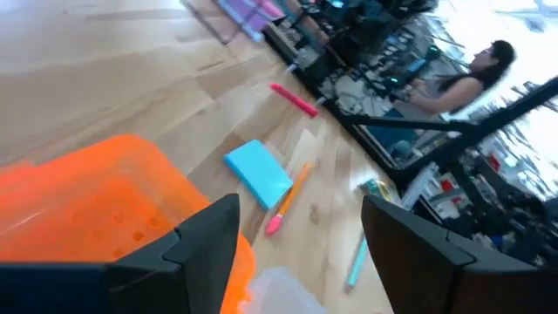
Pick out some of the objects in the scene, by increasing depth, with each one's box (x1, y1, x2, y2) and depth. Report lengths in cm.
1. orange plastic basket: [0, 135, 255, 313]; 19.0 cm
2. orange pencil: [265, 163, 313, 236]; 30.2 cm
3. blue sticky note pad: [224, 140, 293, 209]; 33.8 cm
4. teal pen: [346, 234, 368, 288]; 39.4 cm
5. red marker: [270, 83, 318, 118]; 61.8 cm

